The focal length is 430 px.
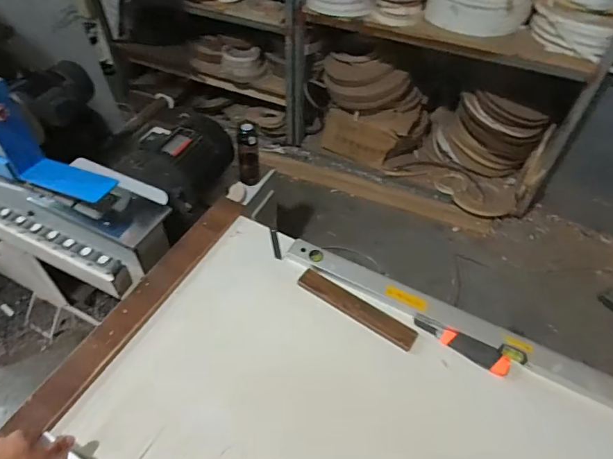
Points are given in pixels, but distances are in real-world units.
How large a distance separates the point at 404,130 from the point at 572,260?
1.000 metres

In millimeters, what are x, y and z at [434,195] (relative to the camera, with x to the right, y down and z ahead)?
(652, -173, 2226)

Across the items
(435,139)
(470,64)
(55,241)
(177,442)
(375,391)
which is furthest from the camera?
(435,139)

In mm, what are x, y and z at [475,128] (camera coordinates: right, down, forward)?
(827, -496, 2144)

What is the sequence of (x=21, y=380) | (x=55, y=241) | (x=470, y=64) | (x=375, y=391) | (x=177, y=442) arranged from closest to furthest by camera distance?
(x=177, y=442), (x=375, y=391), (x=55, y=241), (x=21, y=380), (x=470, y=64)

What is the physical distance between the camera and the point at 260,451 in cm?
71.6

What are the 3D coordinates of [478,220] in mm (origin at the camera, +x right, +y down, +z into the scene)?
(838, -43, 2130)

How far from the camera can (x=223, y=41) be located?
2228 mm

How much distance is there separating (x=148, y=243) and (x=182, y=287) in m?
0.166

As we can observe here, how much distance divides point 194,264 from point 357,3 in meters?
1.479

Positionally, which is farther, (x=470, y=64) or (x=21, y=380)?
(x=470, y=64)

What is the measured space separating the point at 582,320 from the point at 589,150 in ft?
2.572

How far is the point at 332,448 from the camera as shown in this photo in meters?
0.742

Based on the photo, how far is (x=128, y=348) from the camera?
81.2 centimetres

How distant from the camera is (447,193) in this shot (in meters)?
2.144

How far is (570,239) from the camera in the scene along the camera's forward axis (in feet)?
6.878

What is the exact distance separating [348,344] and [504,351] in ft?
0.982

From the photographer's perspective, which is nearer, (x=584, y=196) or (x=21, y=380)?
(x=21, y=380)

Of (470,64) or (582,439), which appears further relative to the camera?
(470,64)

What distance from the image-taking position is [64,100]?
1.050 m

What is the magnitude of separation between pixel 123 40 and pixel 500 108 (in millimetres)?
2101

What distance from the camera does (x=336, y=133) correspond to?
225.4 cm

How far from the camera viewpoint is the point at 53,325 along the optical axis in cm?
164.8
